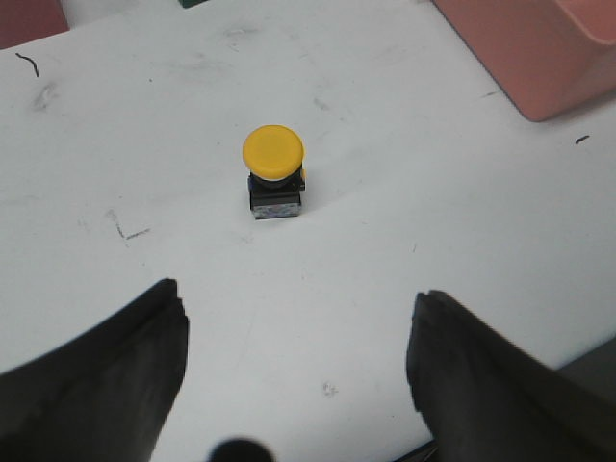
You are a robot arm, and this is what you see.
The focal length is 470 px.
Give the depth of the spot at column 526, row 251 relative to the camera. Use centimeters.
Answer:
That's 34.9 cm.
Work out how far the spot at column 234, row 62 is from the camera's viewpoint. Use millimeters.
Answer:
Estimated at 416 mm.
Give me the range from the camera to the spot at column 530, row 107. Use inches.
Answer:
I'd estimate 15.2 in.
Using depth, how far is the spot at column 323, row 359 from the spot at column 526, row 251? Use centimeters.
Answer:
My estimate is 16.9 cm.
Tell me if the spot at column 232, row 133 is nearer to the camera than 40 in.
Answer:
Yes.
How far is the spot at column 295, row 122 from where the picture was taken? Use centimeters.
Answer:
It's about 39.1 cm away.
